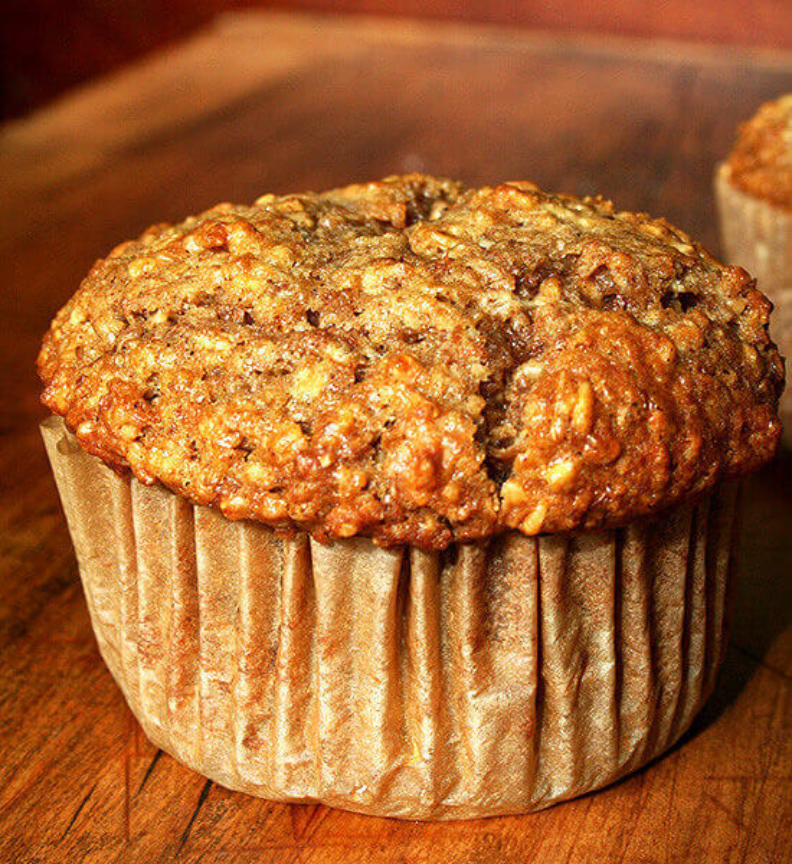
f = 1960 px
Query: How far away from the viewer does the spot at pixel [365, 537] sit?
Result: 0.195 metres
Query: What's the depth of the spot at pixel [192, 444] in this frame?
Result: 0.196 metres
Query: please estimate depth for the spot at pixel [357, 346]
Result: 0.199 metres
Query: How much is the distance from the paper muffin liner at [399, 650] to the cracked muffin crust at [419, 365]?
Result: 0.031 metres
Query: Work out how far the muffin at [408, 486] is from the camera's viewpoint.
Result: 0.189 metres
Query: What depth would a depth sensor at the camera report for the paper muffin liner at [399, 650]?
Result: 0.203 metres
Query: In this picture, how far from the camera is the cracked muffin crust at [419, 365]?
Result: 0.194 metres
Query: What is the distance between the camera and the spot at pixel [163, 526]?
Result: 0.209 metres
